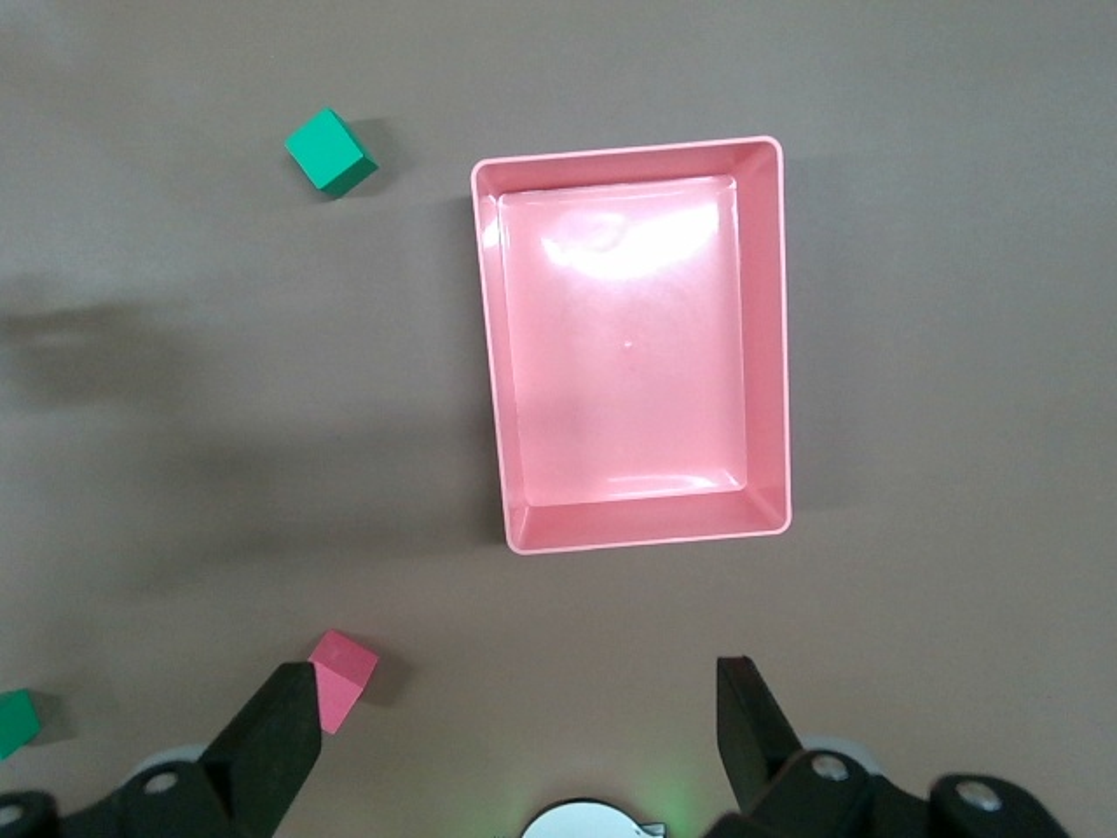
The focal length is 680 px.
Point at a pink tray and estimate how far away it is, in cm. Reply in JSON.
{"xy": [634, 261], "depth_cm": 62.0}
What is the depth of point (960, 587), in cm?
68.2
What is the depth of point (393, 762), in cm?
72.2
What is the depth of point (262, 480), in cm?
66.1
